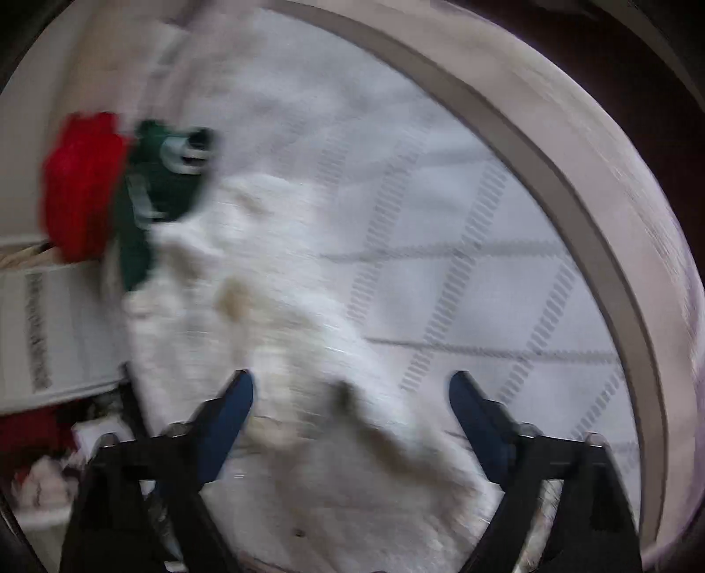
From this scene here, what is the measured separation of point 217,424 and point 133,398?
98.0 cm

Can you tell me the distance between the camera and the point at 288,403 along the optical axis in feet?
0.617

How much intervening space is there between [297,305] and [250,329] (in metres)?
0.054

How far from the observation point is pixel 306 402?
0.594ft

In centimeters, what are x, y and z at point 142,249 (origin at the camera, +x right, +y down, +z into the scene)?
(-31.5, -7.8, 31.7)

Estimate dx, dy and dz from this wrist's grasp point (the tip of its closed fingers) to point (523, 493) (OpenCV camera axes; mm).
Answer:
(41, 11, -86)

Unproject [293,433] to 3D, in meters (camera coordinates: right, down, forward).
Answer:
(-0.044, 0.102, 0.189)

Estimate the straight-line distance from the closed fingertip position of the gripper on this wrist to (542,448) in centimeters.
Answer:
9.2

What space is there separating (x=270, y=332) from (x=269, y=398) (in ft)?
0.171

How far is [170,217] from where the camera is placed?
0.936ft

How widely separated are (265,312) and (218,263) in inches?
3.13

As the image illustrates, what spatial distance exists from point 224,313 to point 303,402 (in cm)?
10.7

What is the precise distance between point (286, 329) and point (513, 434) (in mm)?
156

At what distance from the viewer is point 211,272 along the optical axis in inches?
9.24

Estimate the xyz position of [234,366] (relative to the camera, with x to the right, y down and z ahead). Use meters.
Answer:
(-0.102, 0.058, 0.218)

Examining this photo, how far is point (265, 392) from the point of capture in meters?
0.197

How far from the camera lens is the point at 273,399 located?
194mm

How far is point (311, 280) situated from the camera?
0.593 feet

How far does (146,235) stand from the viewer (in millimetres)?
304

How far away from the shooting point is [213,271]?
233mm
